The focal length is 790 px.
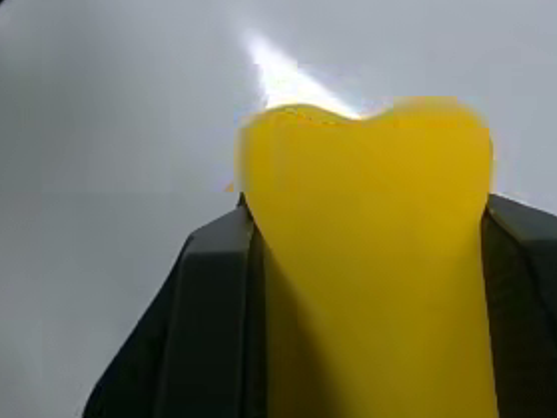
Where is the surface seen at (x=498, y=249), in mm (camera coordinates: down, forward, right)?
(4, 88, 25)

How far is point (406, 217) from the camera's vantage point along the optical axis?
9.4 centimetres

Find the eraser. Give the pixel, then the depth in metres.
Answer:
(376, 319), 0.091 metres

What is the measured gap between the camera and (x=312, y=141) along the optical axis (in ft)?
0.317

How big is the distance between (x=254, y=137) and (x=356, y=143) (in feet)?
0.041

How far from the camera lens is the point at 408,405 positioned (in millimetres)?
88

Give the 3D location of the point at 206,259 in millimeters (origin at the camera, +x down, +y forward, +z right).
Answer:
(5, 83, -7)

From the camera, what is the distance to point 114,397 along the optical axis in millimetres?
69

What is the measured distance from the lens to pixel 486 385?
0.290ft

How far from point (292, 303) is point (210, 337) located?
0.068 feet

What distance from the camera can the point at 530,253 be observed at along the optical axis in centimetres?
8.1

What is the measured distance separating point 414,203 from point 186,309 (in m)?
0.033

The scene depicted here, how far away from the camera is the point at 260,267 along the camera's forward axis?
3.56 inches

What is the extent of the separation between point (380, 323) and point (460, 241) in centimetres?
1.4

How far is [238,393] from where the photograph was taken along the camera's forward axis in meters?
0.067
